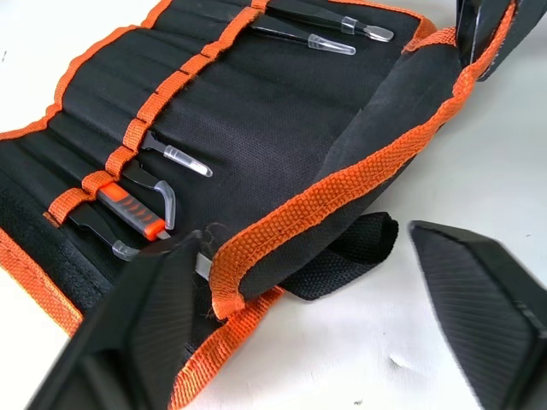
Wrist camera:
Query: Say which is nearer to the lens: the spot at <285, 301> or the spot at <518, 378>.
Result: the spot at <518, 378>
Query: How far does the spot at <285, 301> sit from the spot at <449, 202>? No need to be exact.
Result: 72 mm
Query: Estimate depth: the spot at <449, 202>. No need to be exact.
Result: 127 mm
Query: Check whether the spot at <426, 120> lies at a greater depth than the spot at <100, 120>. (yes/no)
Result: no
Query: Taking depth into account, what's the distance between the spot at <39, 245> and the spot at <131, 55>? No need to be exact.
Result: 113 mm
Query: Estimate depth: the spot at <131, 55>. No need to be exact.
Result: 185 mm
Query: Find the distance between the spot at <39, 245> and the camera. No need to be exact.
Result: 131 mm
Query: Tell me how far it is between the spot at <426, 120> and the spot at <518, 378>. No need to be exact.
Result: 79 mm
